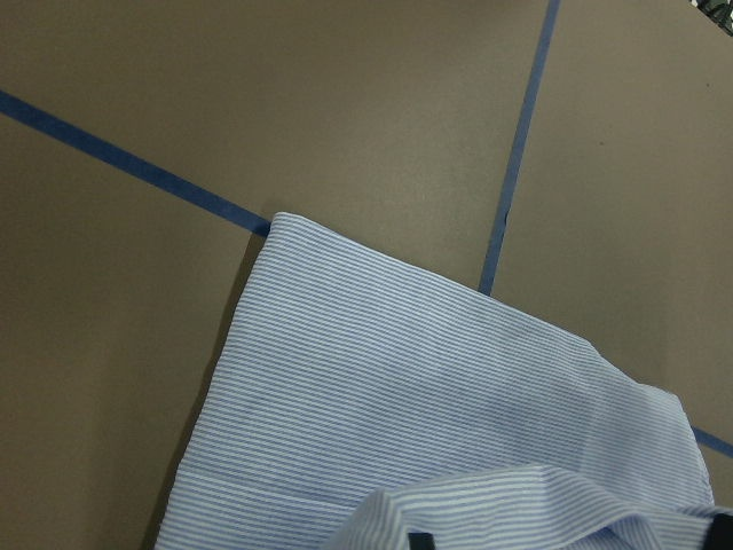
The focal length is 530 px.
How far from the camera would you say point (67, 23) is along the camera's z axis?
26.4cm

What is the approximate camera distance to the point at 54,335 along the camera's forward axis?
234mm

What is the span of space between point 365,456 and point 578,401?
153 millimetres

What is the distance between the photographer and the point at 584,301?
369 millimetres

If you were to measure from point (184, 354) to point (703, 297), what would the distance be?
1.307 feet

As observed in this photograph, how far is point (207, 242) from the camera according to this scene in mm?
270

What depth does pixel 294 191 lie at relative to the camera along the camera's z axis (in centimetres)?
29.6

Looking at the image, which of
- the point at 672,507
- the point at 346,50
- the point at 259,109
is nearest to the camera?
the point at 259,109

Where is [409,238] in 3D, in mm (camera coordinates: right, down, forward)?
(25, -24, 320)

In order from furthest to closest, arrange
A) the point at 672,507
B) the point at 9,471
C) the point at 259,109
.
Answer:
the point at 672,507 → the point at 259,109 → the point at 9,471

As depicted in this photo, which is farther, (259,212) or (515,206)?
(515,206)

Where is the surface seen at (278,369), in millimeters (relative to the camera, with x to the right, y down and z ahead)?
(-45, 47, 272)

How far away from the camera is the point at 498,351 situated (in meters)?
0.330

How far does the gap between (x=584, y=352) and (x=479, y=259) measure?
99 mm

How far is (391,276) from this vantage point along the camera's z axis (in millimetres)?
307

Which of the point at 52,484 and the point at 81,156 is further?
the point at 81,156

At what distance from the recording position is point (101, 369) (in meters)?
0.239

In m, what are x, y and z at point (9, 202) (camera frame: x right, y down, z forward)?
(-0.160, -0.034, 0.237)

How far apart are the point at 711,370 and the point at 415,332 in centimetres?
26.8

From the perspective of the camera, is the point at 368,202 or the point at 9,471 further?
the point at 368,202

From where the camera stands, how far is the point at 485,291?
336mm

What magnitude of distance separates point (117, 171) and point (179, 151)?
0.104ft

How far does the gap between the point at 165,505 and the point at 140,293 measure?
9.7cm
